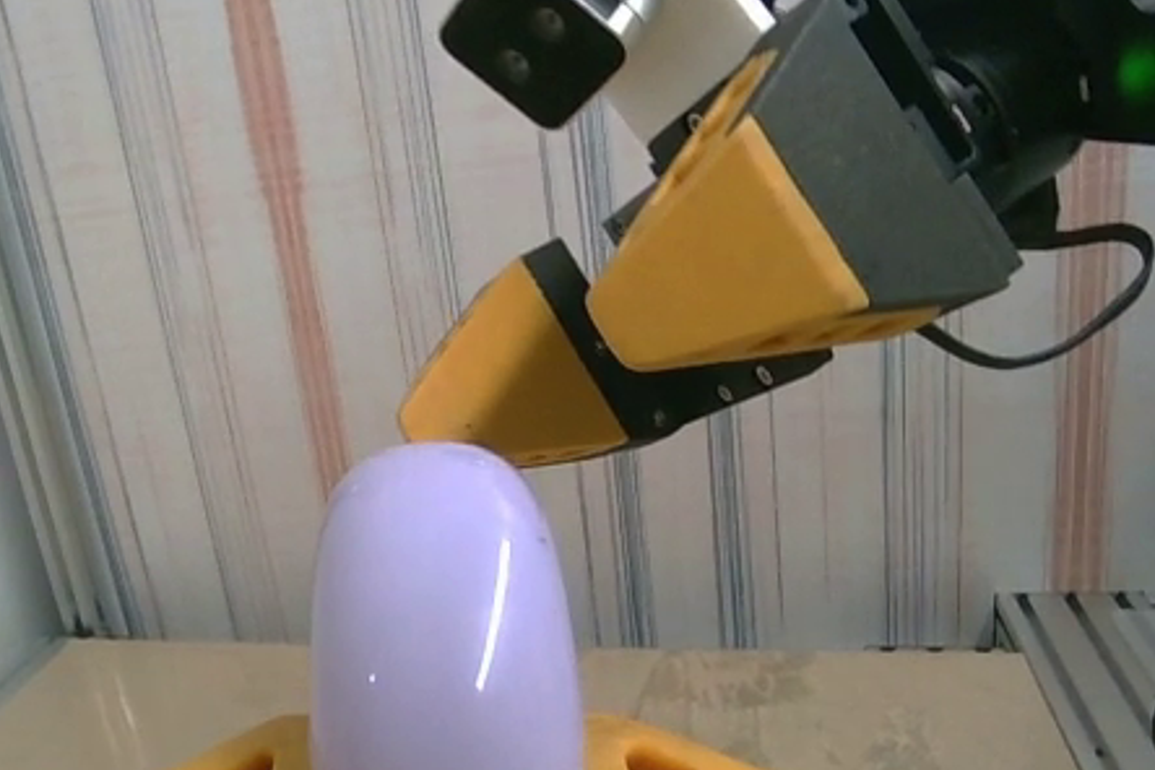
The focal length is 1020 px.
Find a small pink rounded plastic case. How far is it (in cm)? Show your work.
Location: (448, 727)
Endpoints: (313, 740), (581, 730)
Size in pixels = sqrt((581 - 313)**2 + (740 - 730)**2) = 268 px
Physical size ~ 1.9 cm
Depth = focal length * physical size / size in pixels = 1020 * 1.9 / 268 = 7.2 cm
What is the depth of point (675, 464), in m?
0.739
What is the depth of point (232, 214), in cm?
76.3
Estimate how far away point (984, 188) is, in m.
0.254
